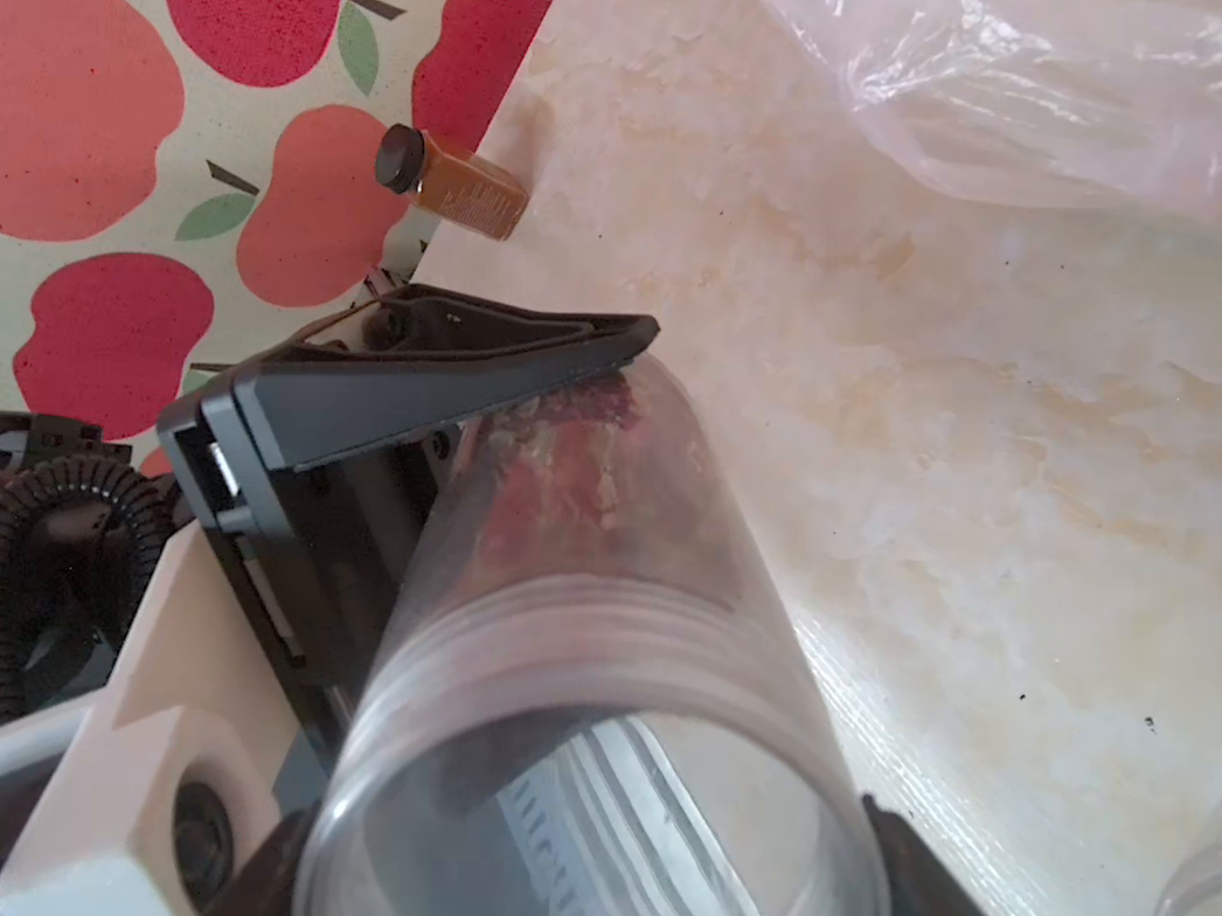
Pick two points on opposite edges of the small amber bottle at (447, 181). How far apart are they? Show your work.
Physical size ~ 11.2 cm
Edges: (379, 147), (518, 217)
Size in pixels = sqrt((518 - 379)**2 + (217 - 147)**2) = 156 px
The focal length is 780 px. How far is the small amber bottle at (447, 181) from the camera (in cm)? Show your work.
Depth = focal length * physical size / size in pixels = 780 * 11.2 / 156 = 56.0 cm
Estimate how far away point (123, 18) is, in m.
0.540
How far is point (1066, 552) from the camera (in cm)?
32.3
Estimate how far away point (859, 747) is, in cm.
37.0
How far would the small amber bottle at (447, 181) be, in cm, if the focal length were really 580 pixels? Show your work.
Depth = focal length * physical size / size in pixels = 580 * 11.2 / 156 = 41.6 cm
